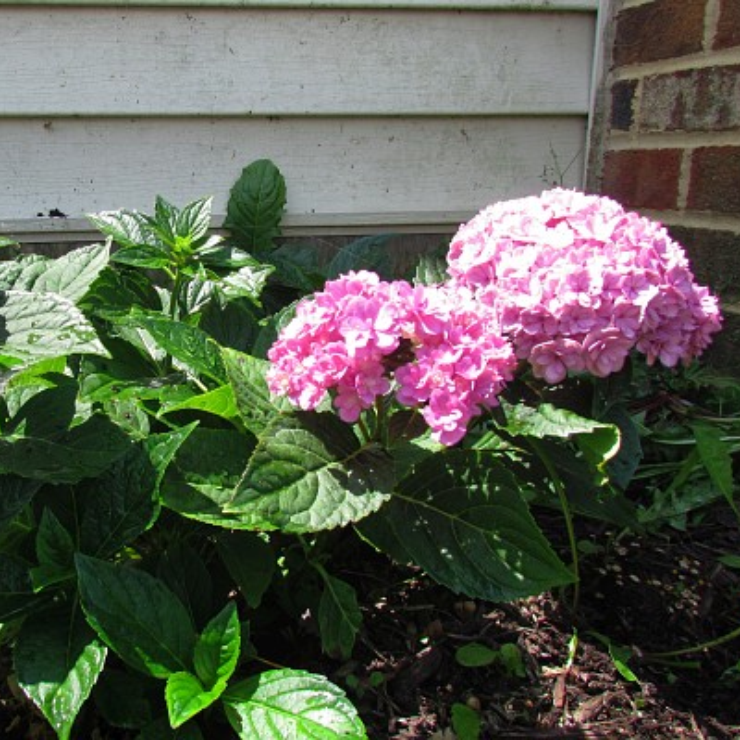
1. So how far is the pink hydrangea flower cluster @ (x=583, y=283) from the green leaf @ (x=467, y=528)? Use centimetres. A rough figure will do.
16cm.
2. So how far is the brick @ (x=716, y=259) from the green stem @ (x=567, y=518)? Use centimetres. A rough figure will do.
48cm.
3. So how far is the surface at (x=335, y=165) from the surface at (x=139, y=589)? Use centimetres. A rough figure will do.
75cm.
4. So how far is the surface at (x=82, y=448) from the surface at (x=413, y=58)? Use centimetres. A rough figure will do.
75cm.
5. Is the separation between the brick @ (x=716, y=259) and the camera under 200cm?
Yes.
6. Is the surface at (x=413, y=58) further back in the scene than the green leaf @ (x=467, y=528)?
Yes.
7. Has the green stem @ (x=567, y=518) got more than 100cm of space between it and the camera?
No.
